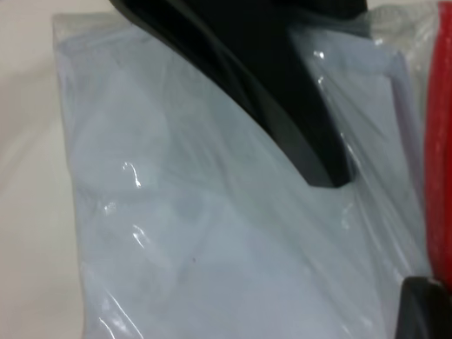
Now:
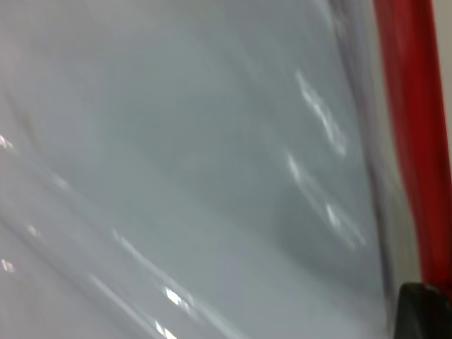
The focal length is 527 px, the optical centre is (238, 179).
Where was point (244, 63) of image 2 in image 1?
hidden
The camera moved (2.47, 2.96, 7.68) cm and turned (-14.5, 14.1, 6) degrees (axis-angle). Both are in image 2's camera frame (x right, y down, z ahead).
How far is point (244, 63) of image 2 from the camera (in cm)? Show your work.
Match in image 1: hidden, so can't triangulate
Estimated depth ≈ 18.8 cm
